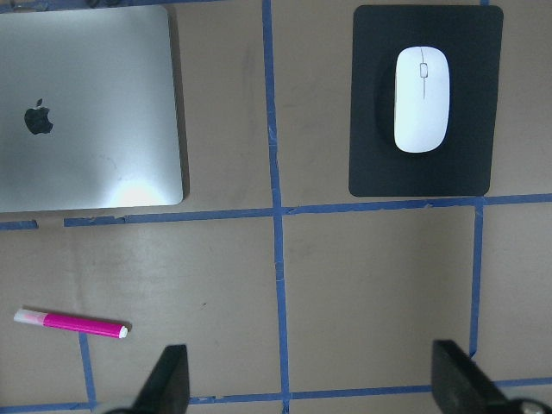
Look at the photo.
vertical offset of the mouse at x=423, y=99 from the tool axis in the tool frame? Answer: Up: 0.145 m.
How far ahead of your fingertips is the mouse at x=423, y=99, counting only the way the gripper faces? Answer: 0.286 m.
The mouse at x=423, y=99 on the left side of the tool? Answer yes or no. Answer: No.
